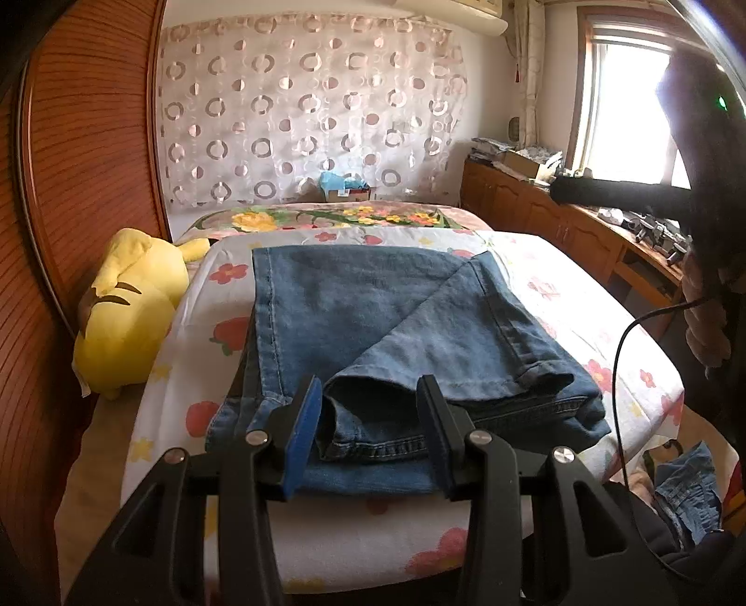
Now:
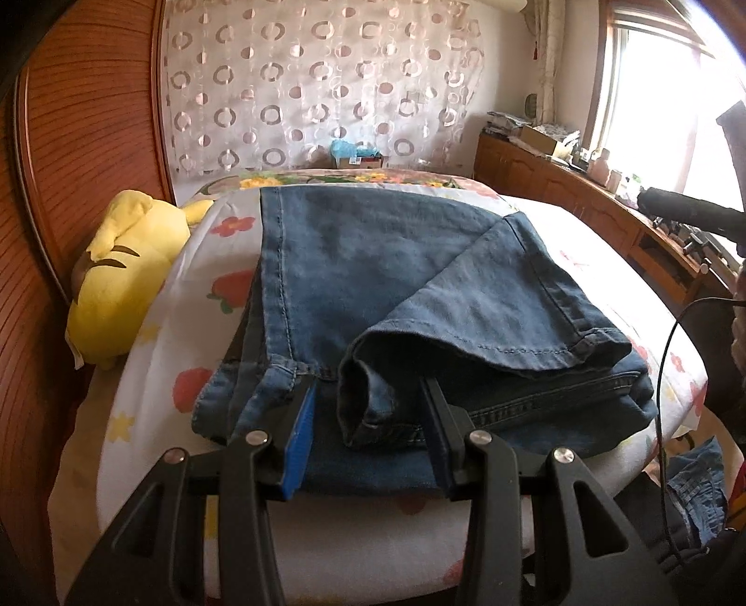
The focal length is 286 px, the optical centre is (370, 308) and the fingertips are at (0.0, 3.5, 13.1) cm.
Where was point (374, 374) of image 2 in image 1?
[340, 406]
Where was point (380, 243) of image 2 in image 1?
[354, 295]
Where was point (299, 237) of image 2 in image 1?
[286, 293]
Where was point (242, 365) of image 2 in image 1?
[243, 399]
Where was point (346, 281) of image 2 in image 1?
[325, 329]
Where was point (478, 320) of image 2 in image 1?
[431, 360]
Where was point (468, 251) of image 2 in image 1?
[431, 298]
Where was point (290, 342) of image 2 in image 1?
[281, 381]
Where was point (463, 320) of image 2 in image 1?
[418, 361]
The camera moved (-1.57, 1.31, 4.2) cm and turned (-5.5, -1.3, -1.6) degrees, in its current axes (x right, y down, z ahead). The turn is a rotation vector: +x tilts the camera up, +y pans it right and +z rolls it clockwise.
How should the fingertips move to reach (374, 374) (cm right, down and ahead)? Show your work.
Same point in image 1: (340, 406)
Lens distortion: small
With the camera's turn undone = (340, 406) rotated by (5.5, 1.3, 1.6) degrees = (345, 375)
Parallax in x = 345 - 374 = -29 px
Pixels from centre = 345 - 370 = -25 px
Depth = (focal length · move right - pixels from centre · move ahead) / parallax = (286 · (-1.57) - (-25) · 4.2) / (-29) = (-449.02 - (-105)) / (-29) = -344.02 / (-29) = 11.9 cm
Right of the camera = (x - centre x) · depth / focal length = (374 - 370) · 11.9 / 286 = 0.2 cm
Down from the camera = (y - centre y) · depth / focal length = (374 - 308) · 11.9 / 286 = 2.7 cm
From the fingertips = (right, down, depth) - fingertips = (0.2, 2.7, 11.9) - (0.0, 3.5, 13.1) = (0.2, -0.8, -1.2) cm
Between the fingers? yes
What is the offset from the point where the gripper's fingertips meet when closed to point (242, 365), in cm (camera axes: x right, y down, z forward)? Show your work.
Same point in image 1: (243, 399)
Lens distortion: too large to triangulate
Depth by eye ≈ 14.7 cm
Right of the camera ≈ -7.2 cm
Down from the camera ≈ 3.2 cm
From the fingertips = (right, down, depth) - fingertips = (-7.2, 3.2, 14.7) - (0.0, 3.5, 13.1) = (-7.2, -0.3, 1.6) cm
Between the fingers? no
